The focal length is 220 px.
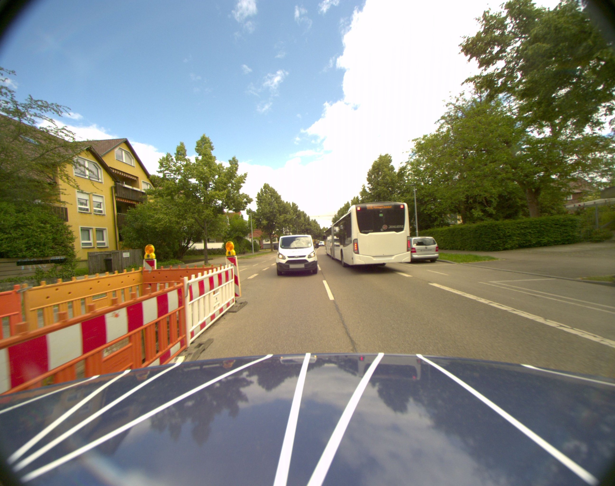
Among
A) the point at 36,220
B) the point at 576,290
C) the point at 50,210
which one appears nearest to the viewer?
the point at 576,290

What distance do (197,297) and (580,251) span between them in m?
19.1

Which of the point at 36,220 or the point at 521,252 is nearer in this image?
the point at 36,220

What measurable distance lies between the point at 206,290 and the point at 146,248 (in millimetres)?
16120

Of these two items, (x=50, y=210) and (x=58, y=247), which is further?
(x=50, y=210)

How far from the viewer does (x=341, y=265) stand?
1464cm

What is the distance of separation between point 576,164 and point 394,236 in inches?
638

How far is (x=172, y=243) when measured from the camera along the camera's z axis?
17.5m

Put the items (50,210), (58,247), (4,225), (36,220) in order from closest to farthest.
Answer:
(4,225), (36,220), (58,247), (50,210)

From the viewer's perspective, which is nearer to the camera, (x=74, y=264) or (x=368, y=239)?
(x=368, y=239)

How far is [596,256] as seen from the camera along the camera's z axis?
10314 mm

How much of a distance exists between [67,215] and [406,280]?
22642 millimetres

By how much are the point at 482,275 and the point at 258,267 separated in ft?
42.0

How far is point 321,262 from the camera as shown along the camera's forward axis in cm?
1758

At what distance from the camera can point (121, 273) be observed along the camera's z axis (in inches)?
539

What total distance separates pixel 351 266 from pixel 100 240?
69.6 feet

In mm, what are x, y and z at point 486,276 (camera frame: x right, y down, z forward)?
(6906, 1209, 8407)

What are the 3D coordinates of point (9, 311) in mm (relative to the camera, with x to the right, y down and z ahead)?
(-4136, 917, 2983)

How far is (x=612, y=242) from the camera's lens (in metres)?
13.1

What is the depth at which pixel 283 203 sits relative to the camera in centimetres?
3821

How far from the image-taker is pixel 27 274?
27.7ft

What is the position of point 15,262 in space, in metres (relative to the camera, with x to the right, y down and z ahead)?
(-11.00, 0.65, 8.10)

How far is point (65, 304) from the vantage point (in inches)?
145
